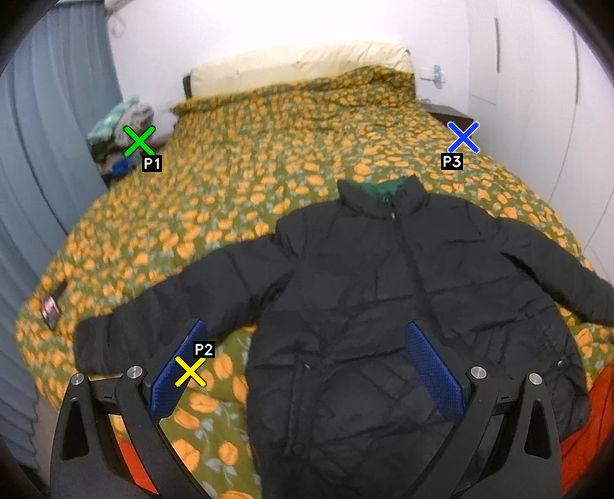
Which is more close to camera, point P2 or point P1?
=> point P2
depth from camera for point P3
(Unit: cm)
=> 131.3 cm
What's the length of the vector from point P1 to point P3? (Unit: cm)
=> 266.8 cm
